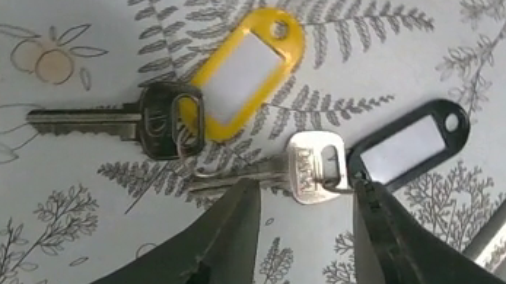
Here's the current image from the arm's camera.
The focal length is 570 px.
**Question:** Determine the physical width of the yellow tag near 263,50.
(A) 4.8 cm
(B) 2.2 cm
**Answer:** B

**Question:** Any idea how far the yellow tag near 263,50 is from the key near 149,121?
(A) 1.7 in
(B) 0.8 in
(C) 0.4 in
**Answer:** A

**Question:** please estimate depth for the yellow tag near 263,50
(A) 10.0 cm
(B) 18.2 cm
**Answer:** B

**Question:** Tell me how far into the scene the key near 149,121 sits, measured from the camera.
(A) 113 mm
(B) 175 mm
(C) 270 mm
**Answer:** B

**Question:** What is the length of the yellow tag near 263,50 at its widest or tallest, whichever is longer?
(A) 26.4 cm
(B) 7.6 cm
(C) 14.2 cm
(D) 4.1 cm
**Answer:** D

